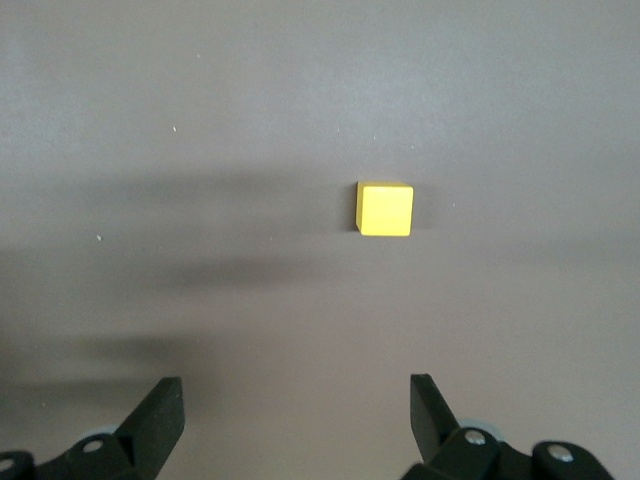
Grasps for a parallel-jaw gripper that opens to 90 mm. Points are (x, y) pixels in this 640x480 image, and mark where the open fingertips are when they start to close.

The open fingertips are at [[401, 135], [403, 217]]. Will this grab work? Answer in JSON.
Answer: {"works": false, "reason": "finger_hits_object"}

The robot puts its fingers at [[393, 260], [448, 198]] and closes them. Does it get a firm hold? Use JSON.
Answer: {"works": false, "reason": "misses"}

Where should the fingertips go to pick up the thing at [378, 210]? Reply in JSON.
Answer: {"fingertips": [[348, 205], [414, 206]]}

